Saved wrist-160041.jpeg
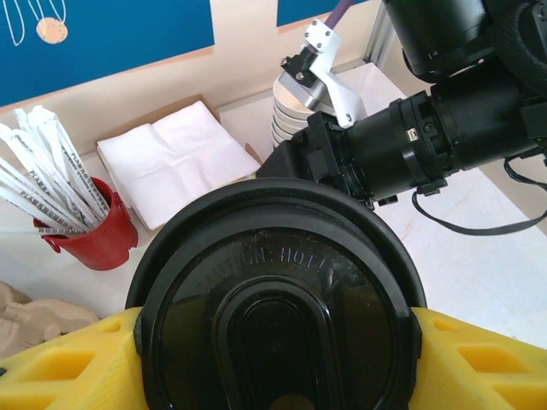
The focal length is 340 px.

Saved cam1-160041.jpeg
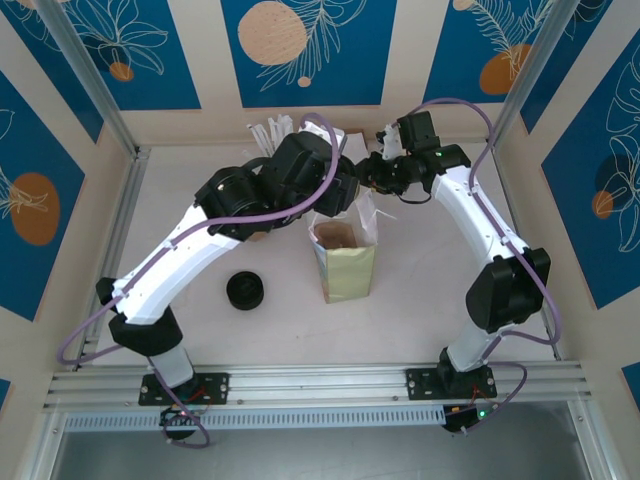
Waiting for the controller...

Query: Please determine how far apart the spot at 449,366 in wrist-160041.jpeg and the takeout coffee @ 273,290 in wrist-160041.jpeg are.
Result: Roughly 4.0cm
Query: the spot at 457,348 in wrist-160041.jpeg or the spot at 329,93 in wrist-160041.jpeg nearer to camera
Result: The spot at 457,348 in wrist-160041.jpeg
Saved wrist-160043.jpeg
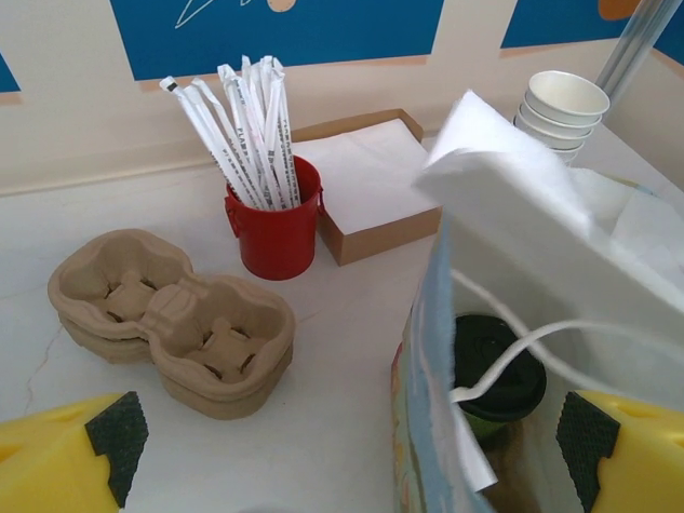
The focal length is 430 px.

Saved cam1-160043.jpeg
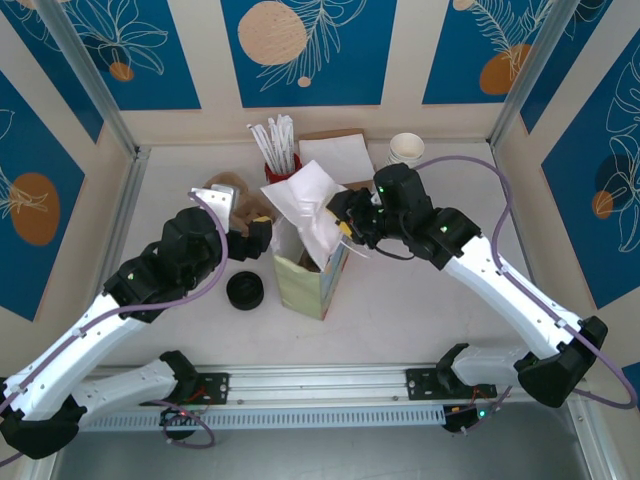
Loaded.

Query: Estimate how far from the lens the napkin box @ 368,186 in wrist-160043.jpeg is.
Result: Roughly 56.0cm
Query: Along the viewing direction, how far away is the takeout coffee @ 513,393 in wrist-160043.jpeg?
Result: Roughly 30.3cm
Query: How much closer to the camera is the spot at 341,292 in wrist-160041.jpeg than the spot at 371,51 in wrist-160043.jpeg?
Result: 51.6cm
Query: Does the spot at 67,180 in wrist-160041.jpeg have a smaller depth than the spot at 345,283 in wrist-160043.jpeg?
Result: Yes
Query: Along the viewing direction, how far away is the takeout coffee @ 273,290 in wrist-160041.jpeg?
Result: Roughly 8.3cm
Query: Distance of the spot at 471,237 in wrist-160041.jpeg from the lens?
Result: Roughly 56.3cm
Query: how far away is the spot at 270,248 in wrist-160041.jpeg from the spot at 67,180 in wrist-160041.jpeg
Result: Roughly 43.4cm
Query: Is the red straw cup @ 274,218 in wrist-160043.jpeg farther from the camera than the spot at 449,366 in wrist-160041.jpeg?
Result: Yes
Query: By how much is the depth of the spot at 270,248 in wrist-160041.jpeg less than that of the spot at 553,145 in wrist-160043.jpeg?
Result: 39.0cm
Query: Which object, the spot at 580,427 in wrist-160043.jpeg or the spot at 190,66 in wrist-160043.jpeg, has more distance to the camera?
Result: The spot at 190,66 in wrist-160043.jpeg
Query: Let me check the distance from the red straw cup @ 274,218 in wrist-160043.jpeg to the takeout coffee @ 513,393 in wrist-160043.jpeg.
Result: Roughly 26.4cm
